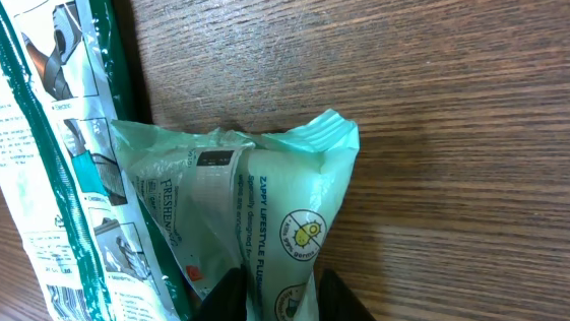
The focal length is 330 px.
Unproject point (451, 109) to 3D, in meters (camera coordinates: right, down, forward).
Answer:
(0.045, -0.014, 0.089)

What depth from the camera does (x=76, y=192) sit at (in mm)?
171

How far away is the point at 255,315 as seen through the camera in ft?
0.291

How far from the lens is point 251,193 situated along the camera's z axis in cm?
8.3

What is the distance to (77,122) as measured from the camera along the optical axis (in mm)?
143

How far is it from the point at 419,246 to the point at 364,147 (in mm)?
37

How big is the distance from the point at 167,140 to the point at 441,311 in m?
0.106

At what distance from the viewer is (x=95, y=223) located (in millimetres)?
169

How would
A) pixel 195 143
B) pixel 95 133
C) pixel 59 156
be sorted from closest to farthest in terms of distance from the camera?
pixel 195 143, pixel 95 133, pixel 59 156

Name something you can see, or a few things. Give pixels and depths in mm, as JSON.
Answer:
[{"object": "wipes pkt", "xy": [264, 200], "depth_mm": 82}]

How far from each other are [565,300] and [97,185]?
0.598 ft

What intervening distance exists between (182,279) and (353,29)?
4.96 inches

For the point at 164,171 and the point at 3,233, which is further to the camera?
the point at 3,233

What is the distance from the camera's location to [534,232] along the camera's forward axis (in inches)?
3.52

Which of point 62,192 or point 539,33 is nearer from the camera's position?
point 539,33

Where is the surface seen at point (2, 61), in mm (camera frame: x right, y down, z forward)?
(-139, -49, 160)

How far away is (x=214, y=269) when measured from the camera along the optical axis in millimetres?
96

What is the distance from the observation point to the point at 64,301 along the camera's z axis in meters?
0.203
